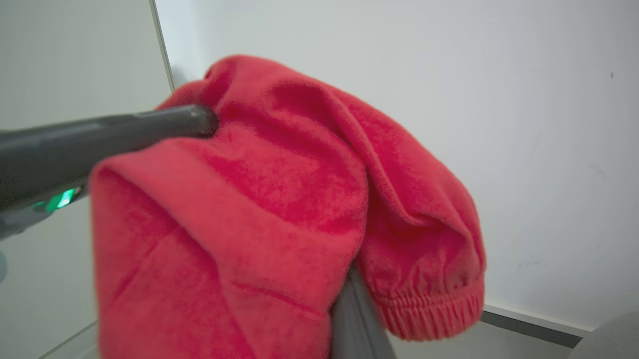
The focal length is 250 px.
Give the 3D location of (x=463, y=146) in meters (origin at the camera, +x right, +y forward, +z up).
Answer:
(0.308, 0.517, 0.111)

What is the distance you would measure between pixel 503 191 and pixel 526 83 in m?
0.211

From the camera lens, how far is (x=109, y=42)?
0.527 meters

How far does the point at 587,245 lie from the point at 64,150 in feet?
2.424

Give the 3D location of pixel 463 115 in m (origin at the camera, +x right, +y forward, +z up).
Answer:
(0.295, 0.495, 0.171)

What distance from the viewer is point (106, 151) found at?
0.072m

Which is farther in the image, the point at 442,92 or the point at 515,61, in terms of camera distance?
the point at 442,92

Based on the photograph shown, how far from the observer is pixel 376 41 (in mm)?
525

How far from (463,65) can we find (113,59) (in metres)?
0.749

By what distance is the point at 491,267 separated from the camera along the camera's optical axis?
1.922 feet

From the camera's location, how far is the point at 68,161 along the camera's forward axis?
67 millimetres

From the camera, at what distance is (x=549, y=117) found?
42.4cm

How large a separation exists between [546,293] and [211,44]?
1148 mm

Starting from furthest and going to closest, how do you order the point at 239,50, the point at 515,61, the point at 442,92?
the point at 239,50 > the point at 442,92 > the point at 515,61

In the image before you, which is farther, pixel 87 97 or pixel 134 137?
pixel 87 97

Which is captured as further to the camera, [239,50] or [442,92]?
[239,50]

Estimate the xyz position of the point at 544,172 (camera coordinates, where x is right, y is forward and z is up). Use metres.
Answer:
(0.437, 0.459, 0.051)

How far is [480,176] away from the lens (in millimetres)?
523

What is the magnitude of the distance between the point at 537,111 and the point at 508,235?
0.266m

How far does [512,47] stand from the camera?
16.24 inches

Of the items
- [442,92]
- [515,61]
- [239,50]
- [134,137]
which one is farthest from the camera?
[239,50]

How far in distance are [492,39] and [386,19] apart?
20.6 cm

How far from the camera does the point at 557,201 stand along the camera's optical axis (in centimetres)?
46.5
